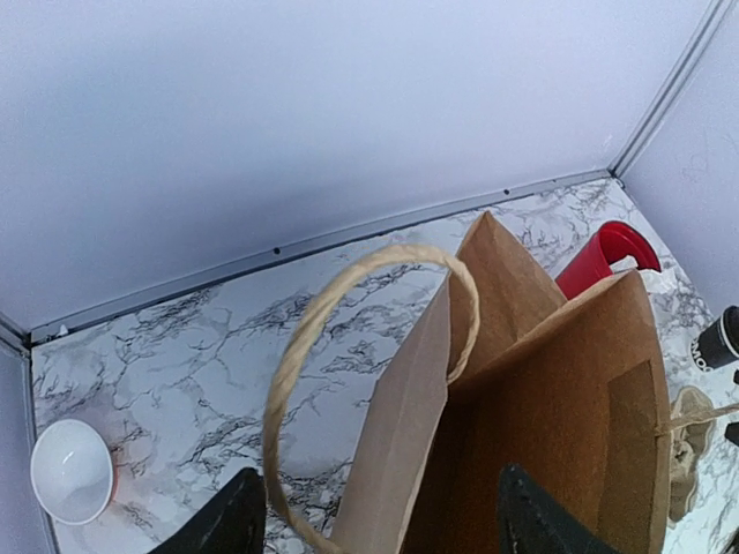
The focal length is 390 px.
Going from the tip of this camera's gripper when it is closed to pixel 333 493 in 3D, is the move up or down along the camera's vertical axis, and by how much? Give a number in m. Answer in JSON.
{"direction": "down", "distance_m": 0.172}

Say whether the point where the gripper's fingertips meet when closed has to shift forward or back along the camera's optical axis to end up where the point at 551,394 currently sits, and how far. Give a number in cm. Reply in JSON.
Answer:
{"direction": "forward", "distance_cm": 15.5}

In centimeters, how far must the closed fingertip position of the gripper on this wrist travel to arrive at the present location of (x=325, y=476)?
33.8

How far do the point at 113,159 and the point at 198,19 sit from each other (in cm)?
16.4

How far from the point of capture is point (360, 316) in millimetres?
493

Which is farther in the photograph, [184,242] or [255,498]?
[184,242]

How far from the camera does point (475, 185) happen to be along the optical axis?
61.8 centimetres

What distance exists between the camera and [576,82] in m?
0.485

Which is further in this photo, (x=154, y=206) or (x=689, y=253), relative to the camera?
(x=689, y=253)

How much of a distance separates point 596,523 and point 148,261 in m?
0.530

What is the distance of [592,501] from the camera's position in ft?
0.547

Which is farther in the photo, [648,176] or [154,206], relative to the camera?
[648,176]

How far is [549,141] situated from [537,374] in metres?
0.475

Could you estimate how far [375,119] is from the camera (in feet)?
1.393

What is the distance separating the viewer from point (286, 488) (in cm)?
37.6

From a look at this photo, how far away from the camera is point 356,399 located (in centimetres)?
43.8

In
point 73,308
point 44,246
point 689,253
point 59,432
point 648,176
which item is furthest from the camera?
point 648,176

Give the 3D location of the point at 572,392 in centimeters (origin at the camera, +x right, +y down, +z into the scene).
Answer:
(12.7, 7.0, 22.5)

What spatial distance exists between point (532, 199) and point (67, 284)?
74.5 centimetres

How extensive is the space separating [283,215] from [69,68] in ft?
1.045

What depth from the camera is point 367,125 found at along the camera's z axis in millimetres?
427

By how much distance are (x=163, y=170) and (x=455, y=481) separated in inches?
17.40

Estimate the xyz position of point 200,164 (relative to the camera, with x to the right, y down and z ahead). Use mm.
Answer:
(-187, -128, 373)

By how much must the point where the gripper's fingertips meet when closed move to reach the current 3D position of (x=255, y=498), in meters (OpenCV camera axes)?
(-0.032, 0.001, -0.007)

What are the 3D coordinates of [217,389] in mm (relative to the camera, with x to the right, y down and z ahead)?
(-187, 123, 422)

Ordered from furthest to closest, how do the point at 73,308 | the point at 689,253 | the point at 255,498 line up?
the point at 689,253
the point at 73,308
the point at 255,498

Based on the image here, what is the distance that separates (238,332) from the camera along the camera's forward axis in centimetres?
46.2
